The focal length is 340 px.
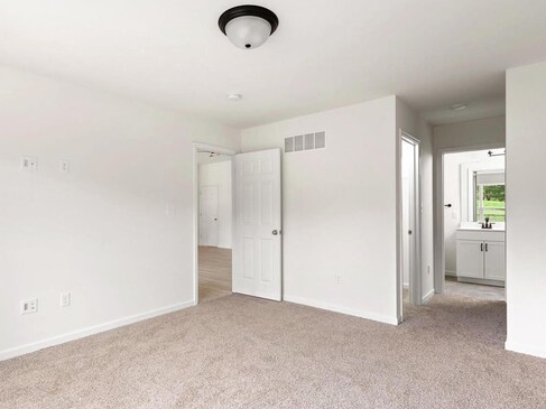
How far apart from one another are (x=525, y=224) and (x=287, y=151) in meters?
2.58

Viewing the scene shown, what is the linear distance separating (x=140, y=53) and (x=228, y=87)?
0.96 m

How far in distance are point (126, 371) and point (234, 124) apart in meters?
3.37

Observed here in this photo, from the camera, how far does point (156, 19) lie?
205 centimetres

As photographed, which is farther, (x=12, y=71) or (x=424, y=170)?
(x=424, y=170)

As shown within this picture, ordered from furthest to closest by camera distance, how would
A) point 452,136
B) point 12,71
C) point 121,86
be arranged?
1. point 452,136
2. point 121,86
3. point 12,71

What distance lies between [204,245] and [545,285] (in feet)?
28.0

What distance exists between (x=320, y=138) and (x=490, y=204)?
3938 mm

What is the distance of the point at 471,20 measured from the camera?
2241 millimetres

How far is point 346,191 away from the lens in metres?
4.02

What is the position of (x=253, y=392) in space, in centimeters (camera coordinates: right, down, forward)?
(-13, 123, 222)

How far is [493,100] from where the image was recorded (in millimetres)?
3926

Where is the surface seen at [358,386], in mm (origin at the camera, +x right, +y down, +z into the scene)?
(567, 1229, 2360)

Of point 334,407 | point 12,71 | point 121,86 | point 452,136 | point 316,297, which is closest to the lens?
point 334,407

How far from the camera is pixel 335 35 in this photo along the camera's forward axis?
2.34 meters

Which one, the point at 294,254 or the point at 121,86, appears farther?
the point at 294,254

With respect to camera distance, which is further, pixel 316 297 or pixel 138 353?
pixel 316 297

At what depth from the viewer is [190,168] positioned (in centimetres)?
419

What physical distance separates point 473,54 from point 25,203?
379 cm

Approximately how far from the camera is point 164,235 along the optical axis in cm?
387

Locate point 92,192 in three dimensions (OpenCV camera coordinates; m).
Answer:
(-1.77, -0.12, 3.18)

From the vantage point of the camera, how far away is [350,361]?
2739 millimetres

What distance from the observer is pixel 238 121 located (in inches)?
180
